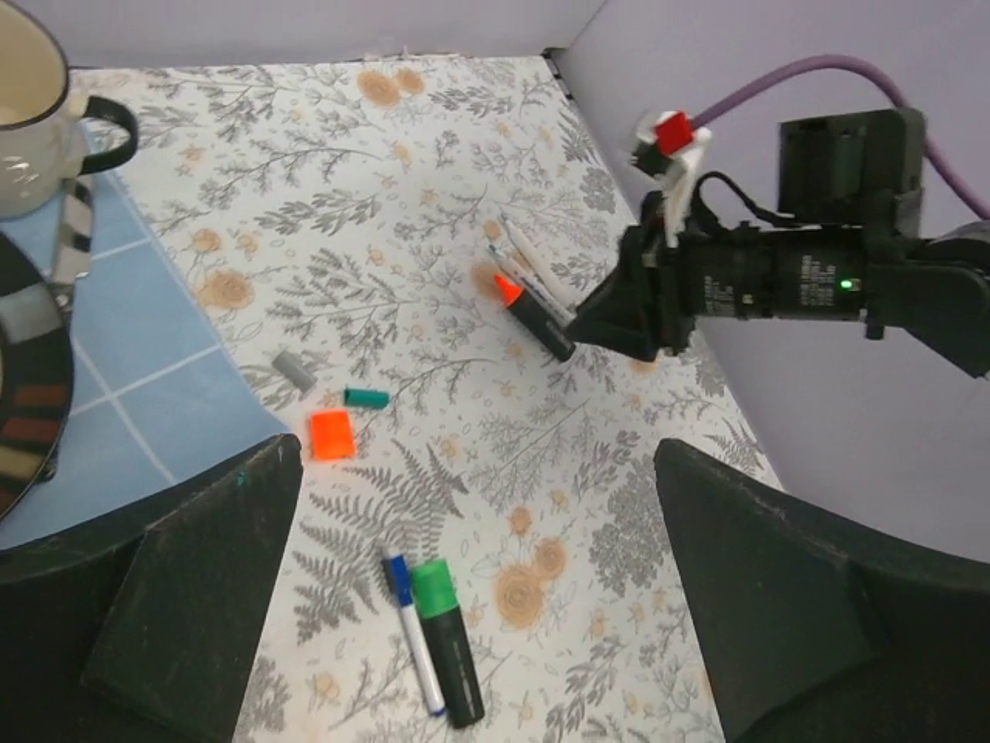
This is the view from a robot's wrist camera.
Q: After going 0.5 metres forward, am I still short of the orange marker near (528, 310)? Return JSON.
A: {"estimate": false}
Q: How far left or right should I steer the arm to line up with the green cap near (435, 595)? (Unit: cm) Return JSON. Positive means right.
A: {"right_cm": -3.0}
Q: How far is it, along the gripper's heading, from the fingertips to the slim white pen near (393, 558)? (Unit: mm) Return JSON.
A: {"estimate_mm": 80}
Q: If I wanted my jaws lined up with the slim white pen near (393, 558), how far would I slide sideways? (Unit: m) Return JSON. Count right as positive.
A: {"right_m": -0.057}
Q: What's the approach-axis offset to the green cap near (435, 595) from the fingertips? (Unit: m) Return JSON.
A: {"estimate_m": 0.063}
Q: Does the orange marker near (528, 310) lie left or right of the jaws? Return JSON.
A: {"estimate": "right"}
